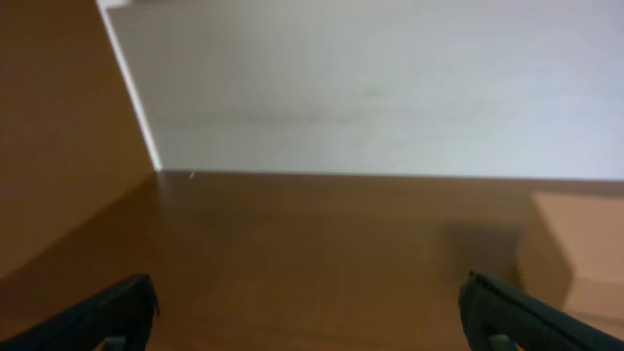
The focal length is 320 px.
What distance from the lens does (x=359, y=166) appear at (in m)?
0.66

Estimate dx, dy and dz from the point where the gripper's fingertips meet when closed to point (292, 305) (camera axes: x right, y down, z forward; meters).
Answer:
(-0.022, 0.116, 0.270)

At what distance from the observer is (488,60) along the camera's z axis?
1.713 feet

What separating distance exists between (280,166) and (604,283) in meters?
0.56

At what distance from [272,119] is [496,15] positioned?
0.43m

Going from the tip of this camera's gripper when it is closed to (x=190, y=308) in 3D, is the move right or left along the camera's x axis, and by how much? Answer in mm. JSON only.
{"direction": "left", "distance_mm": 143}

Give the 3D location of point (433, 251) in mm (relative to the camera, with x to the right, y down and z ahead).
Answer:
(164, 101, 428)

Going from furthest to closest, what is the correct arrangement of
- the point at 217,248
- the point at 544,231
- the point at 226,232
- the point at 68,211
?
the point at 68,211
the point at 226,232
the point at 217,248
the point at 544,231

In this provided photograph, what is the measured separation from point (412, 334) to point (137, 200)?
559mm

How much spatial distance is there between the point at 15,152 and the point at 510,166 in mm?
832

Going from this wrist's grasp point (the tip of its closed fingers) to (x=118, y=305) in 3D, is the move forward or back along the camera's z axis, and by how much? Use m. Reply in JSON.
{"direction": "back", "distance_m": 0.018}

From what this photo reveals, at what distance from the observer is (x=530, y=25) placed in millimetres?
488

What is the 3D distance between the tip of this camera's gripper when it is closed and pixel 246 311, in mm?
302

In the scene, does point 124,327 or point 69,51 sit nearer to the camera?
point 124,327

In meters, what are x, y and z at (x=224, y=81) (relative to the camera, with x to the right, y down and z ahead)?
(-0.179, -0.194, 0.644)

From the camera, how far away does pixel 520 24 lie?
490 mm

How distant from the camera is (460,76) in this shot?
1.783ft

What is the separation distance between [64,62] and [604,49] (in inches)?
34.85

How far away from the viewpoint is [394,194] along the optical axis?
0.57 m

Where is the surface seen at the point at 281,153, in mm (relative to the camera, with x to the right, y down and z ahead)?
(-68, -50, 691)

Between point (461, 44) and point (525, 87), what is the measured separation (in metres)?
0.13

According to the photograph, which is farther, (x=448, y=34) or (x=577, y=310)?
(x=448, y=34)

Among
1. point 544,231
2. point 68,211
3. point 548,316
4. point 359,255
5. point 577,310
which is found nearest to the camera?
point 548,316

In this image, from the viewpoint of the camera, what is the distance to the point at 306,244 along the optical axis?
465 millimetres

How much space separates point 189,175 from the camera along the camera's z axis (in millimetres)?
722

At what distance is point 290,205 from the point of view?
56.6 cm

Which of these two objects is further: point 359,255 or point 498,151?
point 498,151
